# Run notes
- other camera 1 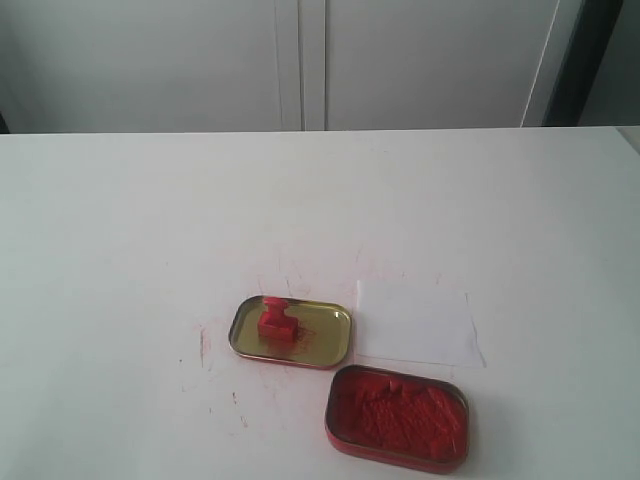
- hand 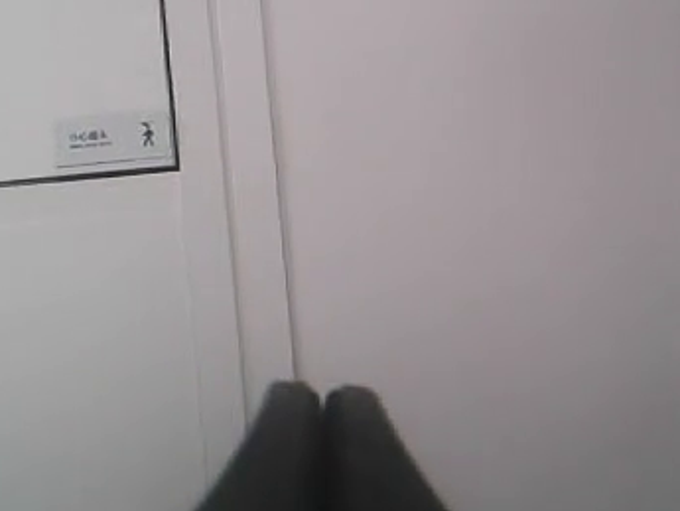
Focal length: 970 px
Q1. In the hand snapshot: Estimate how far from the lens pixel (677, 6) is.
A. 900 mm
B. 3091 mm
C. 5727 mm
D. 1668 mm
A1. A

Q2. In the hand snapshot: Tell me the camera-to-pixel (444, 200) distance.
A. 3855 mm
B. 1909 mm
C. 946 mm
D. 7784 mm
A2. C

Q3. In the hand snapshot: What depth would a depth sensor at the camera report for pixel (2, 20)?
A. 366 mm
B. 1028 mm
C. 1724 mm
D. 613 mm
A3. B

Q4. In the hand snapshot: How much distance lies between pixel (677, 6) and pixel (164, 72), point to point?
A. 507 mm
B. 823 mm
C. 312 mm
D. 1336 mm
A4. A

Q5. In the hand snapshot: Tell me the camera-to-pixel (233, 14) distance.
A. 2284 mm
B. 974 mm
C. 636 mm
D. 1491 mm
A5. B

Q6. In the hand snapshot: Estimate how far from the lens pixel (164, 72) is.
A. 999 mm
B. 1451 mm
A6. A

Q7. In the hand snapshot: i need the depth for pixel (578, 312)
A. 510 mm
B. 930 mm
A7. B

